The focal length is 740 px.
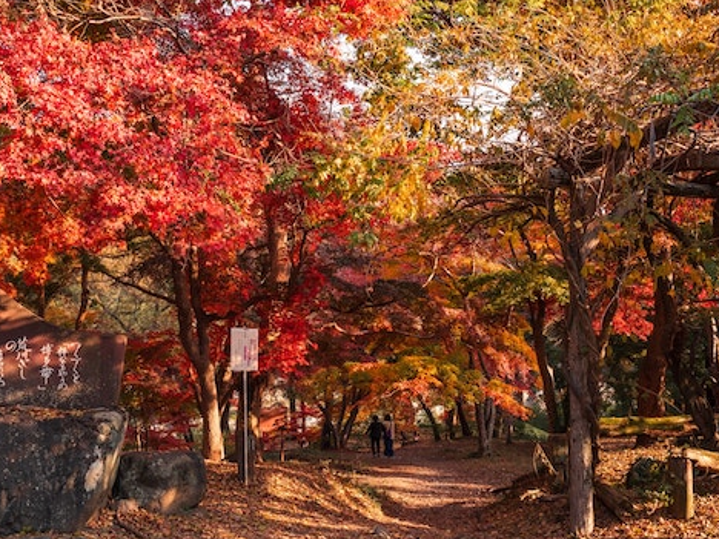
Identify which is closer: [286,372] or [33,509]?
[33,509]

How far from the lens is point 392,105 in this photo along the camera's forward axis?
8053mm

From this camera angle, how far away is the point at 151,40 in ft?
32.0

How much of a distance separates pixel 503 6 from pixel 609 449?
10.2m

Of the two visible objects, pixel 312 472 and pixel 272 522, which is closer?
pixel 272 522

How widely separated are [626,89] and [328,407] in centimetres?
1931

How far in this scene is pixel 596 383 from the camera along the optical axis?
10.1 metres

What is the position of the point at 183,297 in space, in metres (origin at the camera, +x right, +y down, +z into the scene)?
(-3.23, 0.51, 13.39)

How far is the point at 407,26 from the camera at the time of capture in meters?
9.27

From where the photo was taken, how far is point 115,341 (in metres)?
9.90

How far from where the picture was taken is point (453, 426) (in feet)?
111

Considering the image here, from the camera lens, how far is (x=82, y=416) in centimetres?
883

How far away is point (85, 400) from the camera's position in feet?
31.2

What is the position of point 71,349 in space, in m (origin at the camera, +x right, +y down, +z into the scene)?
(-3.81, 1.05, 9.56)

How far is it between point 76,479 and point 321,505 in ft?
14.9

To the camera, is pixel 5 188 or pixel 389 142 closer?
pixel 389 142

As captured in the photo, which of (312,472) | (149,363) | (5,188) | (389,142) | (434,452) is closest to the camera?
(389,142)

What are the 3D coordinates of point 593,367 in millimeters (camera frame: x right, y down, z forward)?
(3039, 1282, 9829)

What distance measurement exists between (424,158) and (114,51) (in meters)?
4.48

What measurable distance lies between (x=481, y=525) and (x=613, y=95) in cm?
691

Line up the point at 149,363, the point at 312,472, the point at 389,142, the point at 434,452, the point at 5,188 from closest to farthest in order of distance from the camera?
1. the point at 389,142
2. the point at 5,188
3. the point at 312,472
4. the point at 149,363
5. the point at 434,452

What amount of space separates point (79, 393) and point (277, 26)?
5536mm

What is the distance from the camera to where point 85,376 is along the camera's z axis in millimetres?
9578
